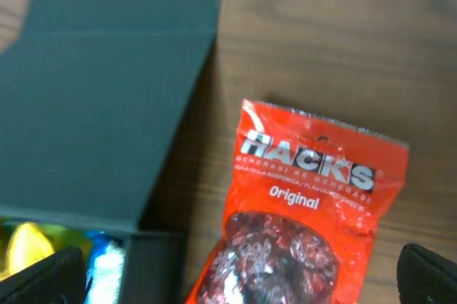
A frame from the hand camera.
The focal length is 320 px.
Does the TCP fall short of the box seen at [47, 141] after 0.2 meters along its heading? No
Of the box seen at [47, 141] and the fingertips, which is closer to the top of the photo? The box seen at [47, 141]
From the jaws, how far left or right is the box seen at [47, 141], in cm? Left: 12.4 centimeters
